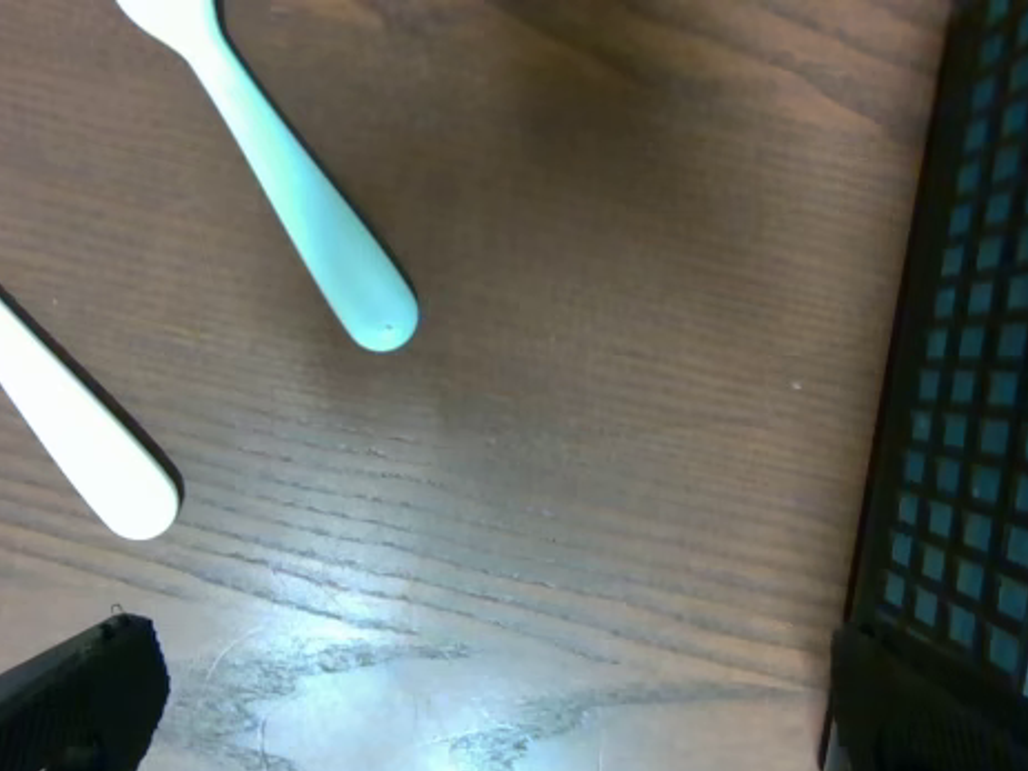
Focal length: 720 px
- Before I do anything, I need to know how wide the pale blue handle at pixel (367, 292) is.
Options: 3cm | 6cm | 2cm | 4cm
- 2cm
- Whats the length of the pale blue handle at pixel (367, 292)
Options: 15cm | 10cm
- 10cm
